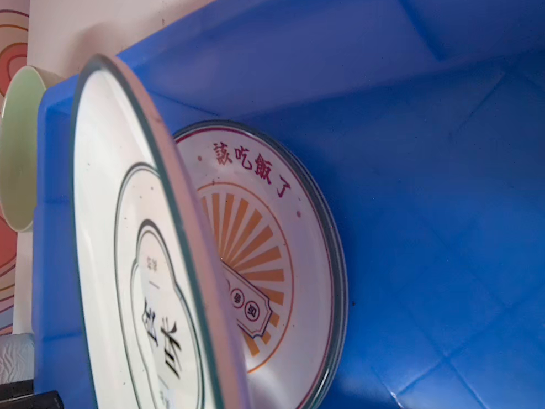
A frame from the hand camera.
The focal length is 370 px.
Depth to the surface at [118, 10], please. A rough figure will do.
39 cm.
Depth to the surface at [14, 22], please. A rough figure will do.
58 cm.
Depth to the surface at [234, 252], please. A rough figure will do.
25 cm.
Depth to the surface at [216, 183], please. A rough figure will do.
26 cm.
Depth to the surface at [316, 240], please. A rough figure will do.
20 cm.
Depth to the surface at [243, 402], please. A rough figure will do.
7 cm.
